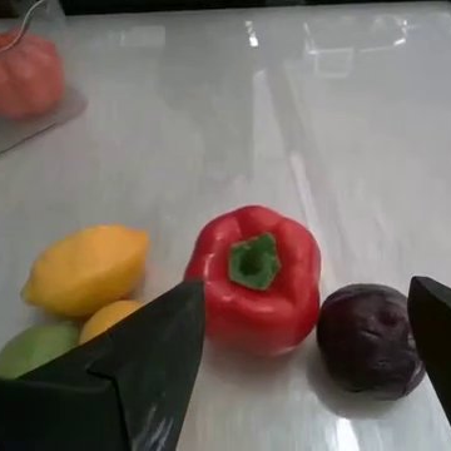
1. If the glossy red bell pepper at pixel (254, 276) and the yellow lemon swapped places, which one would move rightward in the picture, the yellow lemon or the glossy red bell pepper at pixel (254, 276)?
the yellow lemon
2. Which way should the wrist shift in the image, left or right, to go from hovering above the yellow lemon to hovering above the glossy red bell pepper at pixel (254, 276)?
right
